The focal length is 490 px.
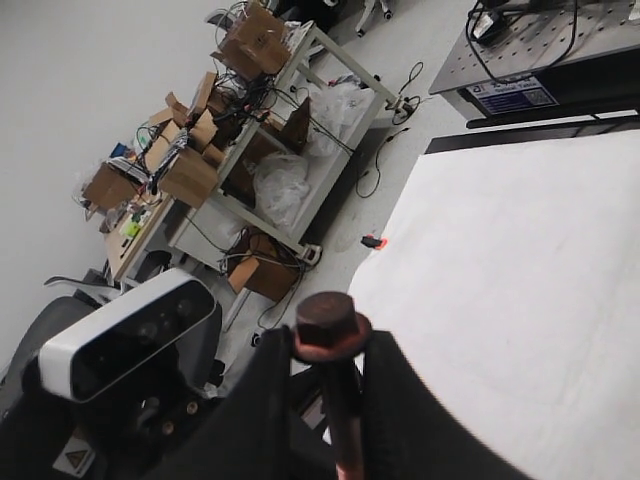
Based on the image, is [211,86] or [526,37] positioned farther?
[211,86]

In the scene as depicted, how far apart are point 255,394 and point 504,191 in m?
0.580

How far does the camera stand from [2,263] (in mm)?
3639

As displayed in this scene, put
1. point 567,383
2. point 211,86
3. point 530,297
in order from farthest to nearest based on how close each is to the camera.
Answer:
point 211,86
point 530,297
point 567,383

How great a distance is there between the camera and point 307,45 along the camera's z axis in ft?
8.113

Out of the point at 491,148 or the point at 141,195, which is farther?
the point at 141,195

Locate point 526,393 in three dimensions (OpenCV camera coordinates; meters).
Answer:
(0.184, 0.157, 0.451)

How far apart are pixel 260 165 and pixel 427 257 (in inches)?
97.80

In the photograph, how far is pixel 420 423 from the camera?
0.078 metres

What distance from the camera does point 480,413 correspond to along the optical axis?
0.477 metres

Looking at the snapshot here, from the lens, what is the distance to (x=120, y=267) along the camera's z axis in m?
2.920

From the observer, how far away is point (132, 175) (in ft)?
11.835

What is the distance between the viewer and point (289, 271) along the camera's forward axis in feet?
8.638

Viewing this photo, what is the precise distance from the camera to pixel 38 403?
17.8cm

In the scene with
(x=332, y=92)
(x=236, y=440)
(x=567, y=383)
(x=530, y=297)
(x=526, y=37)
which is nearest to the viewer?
(x=236, y=440)

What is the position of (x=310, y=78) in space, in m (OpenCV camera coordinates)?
(-0.085, -0.927, 3.225)

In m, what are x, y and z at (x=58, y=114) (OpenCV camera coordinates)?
(-2.053, -0.819, 3.847)

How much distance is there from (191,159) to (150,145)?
91.2 cm

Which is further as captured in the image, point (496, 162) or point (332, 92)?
point (332, 92)

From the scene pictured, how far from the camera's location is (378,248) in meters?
0.772

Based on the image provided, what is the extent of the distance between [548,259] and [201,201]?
1974 millimetres

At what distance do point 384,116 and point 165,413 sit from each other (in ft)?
9.264

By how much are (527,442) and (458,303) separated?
6.97 inches
